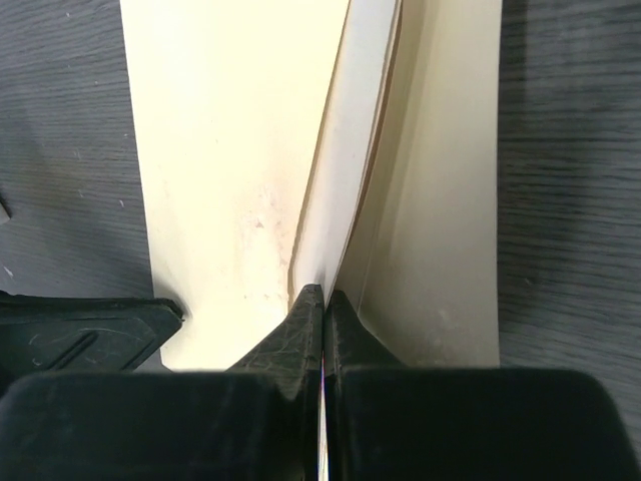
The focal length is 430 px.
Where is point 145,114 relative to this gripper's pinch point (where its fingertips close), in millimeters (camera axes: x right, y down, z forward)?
(-68, -68, 19)

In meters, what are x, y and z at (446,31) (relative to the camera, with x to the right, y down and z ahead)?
(0.028, -0.047, 0.097)

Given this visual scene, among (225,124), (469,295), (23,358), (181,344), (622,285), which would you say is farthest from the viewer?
(181,344)

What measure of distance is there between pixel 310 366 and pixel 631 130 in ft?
0.26

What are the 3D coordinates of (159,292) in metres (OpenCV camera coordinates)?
(-0.079, 0.025, 0.215)

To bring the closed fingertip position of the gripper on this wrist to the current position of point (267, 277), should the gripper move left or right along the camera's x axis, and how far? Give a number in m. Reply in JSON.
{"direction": "left", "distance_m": 0.021}

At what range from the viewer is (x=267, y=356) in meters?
0.09

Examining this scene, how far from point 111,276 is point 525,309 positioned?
0.21 m

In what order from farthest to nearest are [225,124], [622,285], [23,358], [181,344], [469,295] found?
[181,344]
[23,358]
[225,124]
[469,295]
[622,285]

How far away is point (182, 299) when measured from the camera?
0.21 meters

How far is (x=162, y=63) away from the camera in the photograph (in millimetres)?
152

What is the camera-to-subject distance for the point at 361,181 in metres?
0.12

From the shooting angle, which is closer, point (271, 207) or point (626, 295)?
point (626, 295)

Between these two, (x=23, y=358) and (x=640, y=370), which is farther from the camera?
(x=23, y=358)

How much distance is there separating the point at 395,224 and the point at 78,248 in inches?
7.98

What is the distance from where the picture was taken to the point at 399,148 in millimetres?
113

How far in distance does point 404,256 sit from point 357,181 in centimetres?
2.5

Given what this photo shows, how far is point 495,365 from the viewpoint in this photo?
12.3cm

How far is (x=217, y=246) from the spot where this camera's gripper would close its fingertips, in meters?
0.05

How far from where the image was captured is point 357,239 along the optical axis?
0.428 feet

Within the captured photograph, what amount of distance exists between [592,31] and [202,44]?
0.355ft

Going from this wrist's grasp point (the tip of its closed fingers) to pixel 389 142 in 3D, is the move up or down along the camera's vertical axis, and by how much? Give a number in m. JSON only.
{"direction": "up", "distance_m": 0.046}

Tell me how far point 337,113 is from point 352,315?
2.17 inches

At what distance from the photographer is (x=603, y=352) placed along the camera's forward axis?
10.6cm

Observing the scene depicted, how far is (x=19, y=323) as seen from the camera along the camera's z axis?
0.591 feet

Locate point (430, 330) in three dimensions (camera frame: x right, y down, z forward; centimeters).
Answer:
(3.3, 2.7, 12.9)

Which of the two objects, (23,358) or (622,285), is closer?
(622,285)
